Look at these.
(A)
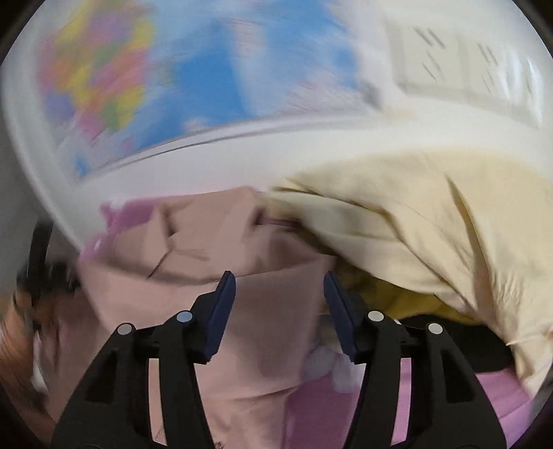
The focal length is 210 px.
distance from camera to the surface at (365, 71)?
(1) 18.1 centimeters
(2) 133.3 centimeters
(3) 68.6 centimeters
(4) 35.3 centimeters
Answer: 1
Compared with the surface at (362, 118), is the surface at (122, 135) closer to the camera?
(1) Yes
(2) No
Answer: 2
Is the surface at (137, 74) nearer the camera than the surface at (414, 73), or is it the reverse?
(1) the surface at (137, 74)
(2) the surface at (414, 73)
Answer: 2
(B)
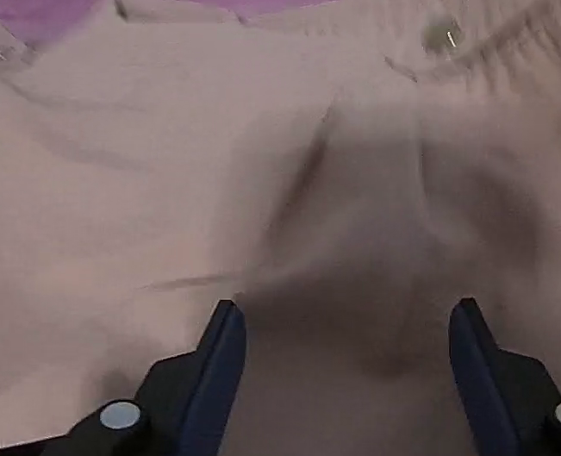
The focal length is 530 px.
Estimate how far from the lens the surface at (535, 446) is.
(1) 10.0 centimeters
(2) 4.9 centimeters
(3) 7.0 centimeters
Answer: 3
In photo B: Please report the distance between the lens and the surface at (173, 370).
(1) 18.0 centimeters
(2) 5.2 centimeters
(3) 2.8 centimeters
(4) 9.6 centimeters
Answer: 4
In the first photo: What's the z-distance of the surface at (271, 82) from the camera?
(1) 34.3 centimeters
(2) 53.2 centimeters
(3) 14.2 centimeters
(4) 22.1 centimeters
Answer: 4
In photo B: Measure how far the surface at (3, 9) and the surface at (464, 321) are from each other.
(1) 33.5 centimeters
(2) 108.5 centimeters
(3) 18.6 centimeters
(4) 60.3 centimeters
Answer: 4
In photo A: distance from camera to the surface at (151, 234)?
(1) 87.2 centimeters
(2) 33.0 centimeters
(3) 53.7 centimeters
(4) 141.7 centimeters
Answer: 2
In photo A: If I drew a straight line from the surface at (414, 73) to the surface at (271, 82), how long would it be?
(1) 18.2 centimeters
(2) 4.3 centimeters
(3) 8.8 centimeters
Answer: 1
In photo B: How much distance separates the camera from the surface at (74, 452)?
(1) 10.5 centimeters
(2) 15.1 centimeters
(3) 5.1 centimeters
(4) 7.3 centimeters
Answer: 4
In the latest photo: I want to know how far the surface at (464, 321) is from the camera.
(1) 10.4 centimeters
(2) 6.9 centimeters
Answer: 1
